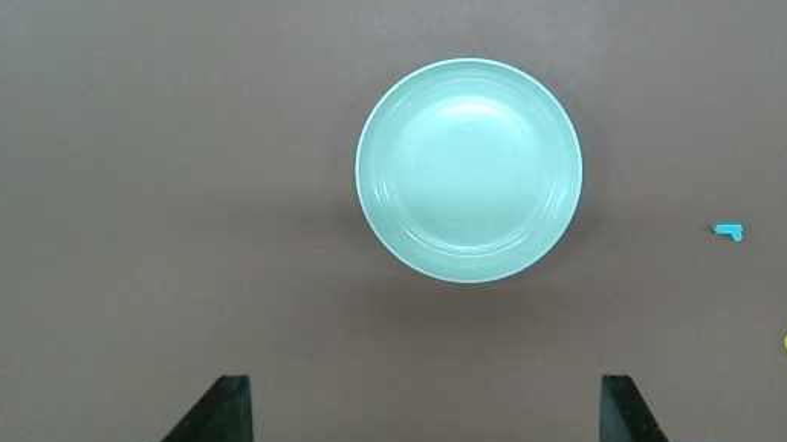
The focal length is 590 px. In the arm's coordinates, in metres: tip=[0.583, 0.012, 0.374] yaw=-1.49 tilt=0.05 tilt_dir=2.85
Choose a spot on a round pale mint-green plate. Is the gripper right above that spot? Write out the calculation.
Round pale mint-green plate: at (468, 165)
Going straight down, the gripper lands at: (461, 175)
Error right in the picture ~ 0.006 m
Error up in the picture ~ 0.009 m
Picture right, in the arm's axes = (cos(yaw), sin(yaw)) = (cos(-1.49), sin(-1.49)) = (0.081, -0.997)
Picture up, in the arm's axes = (-sin(yaw), cos(yaw)) = (0.997, 0.081)
Move = error right * picture right + error up * picture up = 0.006 * (0.081, -0.997) + 0.009 * (0.997, 0.081) = (0.009, -0.005) m
Target = tip + move = (0.583, 0.012) + (0.009, -0.005) = (0.592, 0.007) m
Length of the move = sqrt(0.009**2 + (-0.005)**2) = 0.010 m
Lined up (within 0.02 m)? 0.010 < 0.02, so yes
